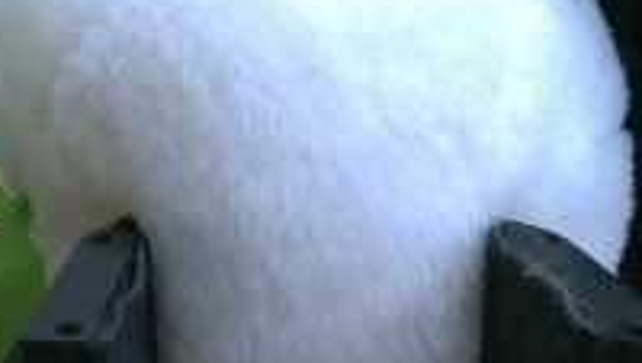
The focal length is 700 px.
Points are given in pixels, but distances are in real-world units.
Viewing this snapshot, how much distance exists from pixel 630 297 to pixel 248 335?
0.046m

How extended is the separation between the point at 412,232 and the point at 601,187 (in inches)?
1.33

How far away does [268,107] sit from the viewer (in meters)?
0.090

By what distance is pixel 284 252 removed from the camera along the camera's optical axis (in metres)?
0.090

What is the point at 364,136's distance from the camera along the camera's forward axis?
3.62 inches

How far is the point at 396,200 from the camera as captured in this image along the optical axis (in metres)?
0.092

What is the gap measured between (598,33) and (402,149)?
0.049 meters

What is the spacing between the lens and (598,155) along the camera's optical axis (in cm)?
10.8

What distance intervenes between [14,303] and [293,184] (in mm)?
97

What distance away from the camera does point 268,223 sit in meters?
0.090

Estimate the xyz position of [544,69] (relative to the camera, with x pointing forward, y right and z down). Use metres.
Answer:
(0.103, 0.031, -0.015)

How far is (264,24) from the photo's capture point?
92mm

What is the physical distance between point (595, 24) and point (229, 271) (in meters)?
0.072

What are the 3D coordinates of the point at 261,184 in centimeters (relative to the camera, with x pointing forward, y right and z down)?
(9.0, -0.8, 0.1)

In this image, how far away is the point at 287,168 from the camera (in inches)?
3.54

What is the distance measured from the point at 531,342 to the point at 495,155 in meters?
0.027

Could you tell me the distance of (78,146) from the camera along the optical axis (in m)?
0.096

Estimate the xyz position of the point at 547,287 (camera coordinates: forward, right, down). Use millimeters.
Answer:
(81, 26, 12)
